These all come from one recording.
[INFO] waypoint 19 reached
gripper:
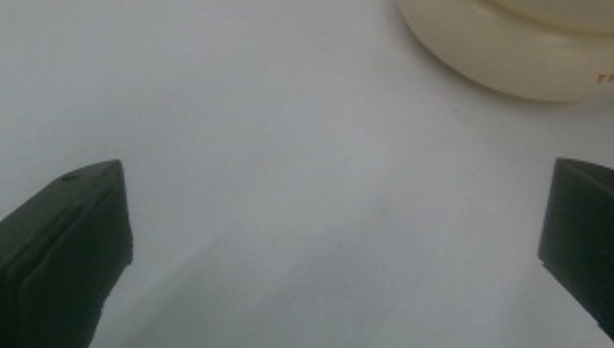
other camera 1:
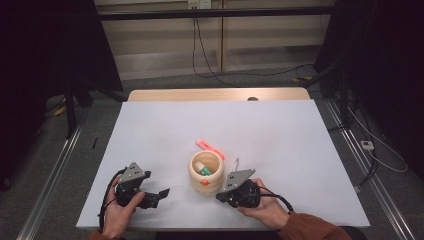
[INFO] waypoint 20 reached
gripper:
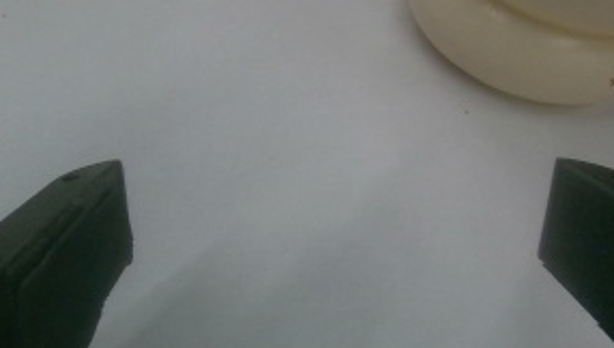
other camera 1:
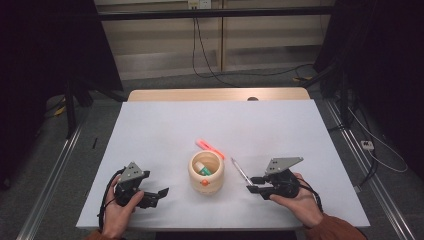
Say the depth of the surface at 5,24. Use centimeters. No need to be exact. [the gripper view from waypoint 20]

16 cm

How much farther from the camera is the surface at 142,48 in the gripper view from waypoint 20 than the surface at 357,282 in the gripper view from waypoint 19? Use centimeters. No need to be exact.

4 cm

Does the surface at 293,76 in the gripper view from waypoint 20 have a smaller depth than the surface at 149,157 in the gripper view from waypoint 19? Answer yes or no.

No

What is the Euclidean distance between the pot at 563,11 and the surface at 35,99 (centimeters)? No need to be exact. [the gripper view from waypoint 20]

17 cm

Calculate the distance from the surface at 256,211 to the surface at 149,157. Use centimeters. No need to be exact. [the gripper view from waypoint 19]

4 cm

